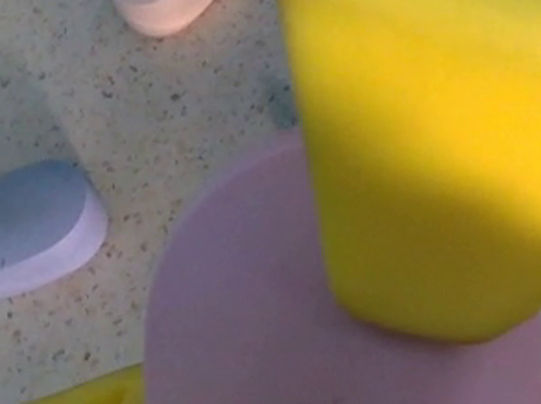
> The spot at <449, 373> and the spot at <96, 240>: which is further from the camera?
spot at <96, 240>
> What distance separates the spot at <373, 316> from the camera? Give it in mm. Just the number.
64
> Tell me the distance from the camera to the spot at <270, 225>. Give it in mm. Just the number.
68
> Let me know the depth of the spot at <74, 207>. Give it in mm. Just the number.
255
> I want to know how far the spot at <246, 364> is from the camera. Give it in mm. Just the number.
67
